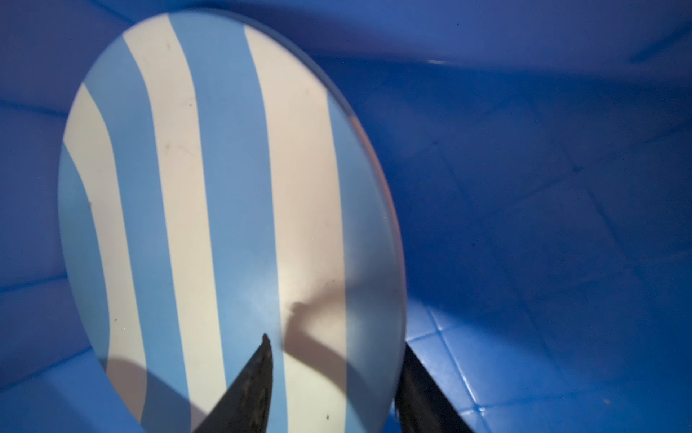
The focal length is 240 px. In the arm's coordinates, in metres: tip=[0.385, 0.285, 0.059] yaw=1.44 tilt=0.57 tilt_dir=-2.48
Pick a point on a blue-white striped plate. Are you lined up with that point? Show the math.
Blue-white striped plate: pixel (229, 230)
Where the gripper would land: (329, 353)
Error right in the picture ≈ -0.043 m
Error up in the picture ≈ 0.044 m
Picture right, in the arm's axes = (cos(yaw), sin(yaw)) = (cos(1.44), sin(1.44)) = (0.130, 0.991)
Picture up, in the arm's axes = (-sin(yaw), cos(yaw)) = (-0.991, 0.130)
Move = error right × picture right + error up × picture up = -0.043 × (0.130, 0.991) + 0.044 × (-0.991, 0.130) = (-0.049, -0.037) m
Target = tip + move = (0.385, 0.285) + (-0.049, -0.037) = (0.336, 0.248) m
Distance to move = √((-0.049)² + (-0.037)²) = 0.061 m
Lined up (within 0.02 m)? 0.061 ≥ 0.02, so no
